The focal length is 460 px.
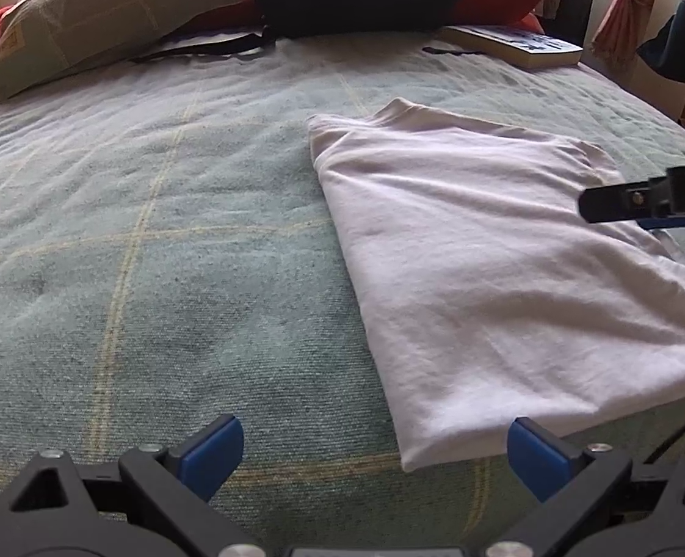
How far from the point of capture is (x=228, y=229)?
10.05 inches

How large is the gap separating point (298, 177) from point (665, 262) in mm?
252

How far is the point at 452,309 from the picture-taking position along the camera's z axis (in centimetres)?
19.5

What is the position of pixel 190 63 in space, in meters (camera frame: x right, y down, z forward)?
(-0.210, -0.295, 0.551)

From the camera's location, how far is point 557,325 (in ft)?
0.65

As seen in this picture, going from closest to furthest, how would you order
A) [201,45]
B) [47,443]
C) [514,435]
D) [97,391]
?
[514,435]
[47,443]
[97,391]
[201,45]

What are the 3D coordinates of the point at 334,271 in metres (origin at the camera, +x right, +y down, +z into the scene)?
(-0.004, -0.004, 0.230)

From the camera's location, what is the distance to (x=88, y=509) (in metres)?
0.06

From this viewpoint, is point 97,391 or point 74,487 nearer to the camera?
point 74,487

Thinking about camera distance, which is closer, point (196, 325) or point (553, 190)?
point (196, 325)

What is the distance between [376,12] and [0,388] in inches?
28.45

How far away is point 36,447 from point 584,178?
36.6cm

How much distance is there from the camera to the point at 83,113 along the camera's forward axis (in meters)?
0.43

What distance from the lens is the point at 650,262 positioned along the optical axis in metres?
0.23

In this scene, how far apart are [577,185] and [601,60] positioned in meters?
2.08

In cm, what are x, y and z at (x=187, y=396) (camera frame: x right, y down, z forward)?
(-6.2, 4.6, 17.1)

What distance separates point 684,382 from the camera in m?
0.18

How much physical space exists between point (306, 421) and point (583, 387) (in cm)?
11.9

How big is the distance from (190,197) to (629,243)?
28.2 centimetres

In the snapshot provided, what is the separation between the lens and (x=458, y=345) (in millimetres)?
183

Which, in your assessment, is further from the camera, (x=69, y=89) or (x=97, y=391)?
(x=69, y=89)

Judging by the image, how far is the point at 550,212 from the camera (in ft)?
0.82

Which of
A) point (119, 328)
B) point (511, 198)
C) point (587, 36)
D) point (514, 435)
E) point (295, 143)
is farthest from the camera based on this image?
point (587, 36)
